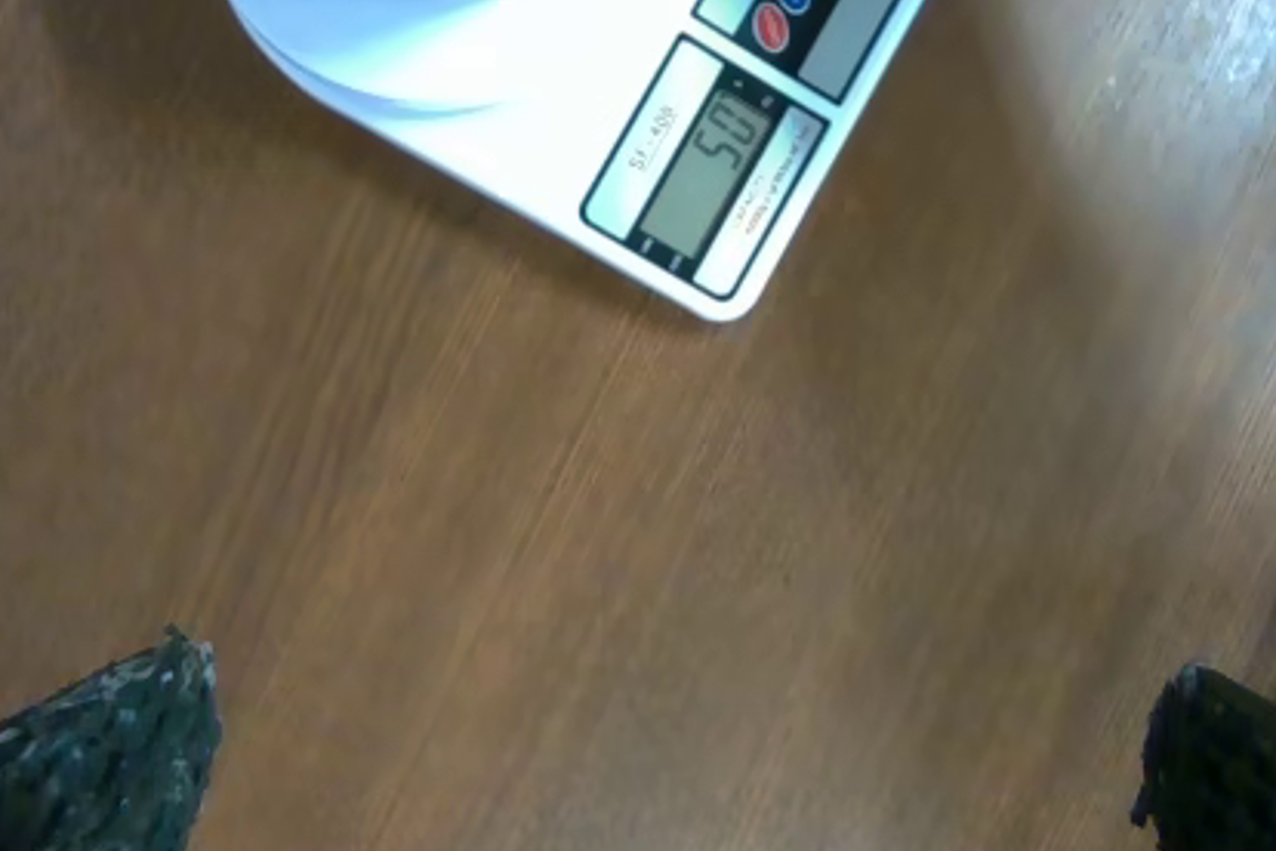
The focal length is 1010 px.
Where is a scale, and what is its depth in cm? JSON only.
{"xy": [639, 94], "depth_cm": 31.3}
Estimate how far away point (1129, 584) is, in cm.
33.1
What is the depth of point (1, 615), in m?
0.324
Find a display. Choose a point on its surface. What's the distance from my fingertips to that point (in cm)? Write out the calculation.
Where the fingertips would meet: pixel (687, 714), depth ~ 9.5 cm
Display: pixel (728, 137), depth ~ 31.8 cm
Ahead = object depth - fingertip depth = 31.8 - 9.5 = 22.3 cm
Right of the fingertips ~ 1.1 cm
Down from the fingertips ~ -10.4 cm
Total distance = sqrt(ahead**2 + right**2 + down**2) = sqrt(22.3**2 + 1.1**2 + (-10.4)**2) = 24.6 cm
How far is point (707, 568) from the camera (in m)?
0.328
